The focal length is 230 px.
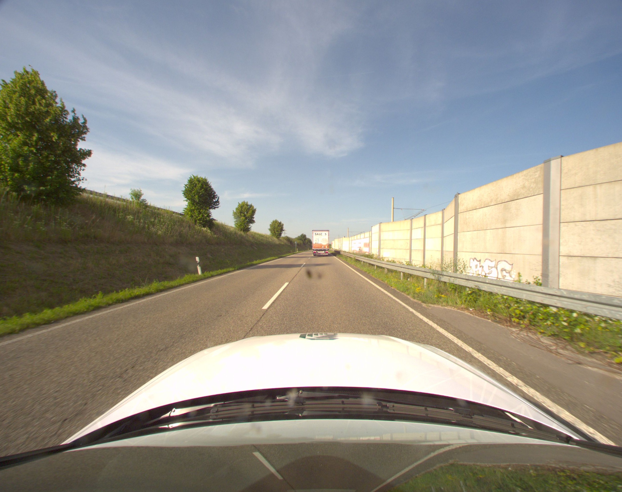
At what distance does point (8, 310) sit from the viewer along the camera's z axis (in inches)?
223

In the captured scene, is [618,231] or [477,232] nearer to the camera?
[618,231]

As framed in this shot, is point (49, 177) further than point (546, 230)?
Yes

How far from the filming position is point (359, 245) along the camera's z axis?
176ft

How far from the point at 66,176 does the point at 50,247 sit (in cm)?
451

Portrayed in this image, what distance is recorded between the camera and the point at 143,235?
14595 mm

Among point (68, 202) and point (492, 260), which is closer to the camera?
point (492, 260)

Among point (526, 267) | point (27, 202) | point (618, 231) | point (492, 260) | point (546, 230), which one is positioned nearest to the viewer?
point (618, 231)

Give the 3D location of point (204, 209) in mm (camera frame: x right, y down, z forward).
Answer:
(-12234, -3759, 25574)

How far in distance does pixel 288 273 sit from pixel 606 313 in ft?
36.7

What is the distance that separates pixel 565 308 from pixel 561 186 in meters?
5.37

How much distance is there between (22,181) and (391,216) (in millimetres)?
30010

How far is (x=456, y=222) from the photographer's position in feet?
41.1

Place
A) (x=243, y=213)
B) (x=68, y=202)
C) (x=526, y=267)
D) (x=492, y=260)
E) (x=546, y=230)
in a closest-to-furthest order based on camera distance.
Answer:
(x=546, y=230)
(x=526, y=267)
(x=492, y=260)
(x=68, y=202)
(x=243, y=213)

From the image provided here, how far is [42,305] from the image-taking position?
6212mm

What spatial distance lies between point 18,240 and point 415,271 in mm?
14592

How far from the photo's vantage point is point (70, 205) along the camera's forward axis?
1242 centimetres

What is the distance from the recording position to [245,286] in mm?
8721

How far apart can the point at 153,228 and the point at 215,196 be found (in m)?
12.2

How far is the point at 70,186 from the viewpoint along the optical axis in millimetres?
11753

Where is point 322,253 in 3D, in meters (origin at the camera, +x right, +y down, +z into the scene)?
(1.06, 1.36, 36.51)

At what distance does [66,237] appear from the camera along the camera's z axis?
10.1 metres

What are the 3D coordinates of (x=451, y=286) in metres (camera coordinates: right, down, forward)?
(3.82, 1.15, 6.50)
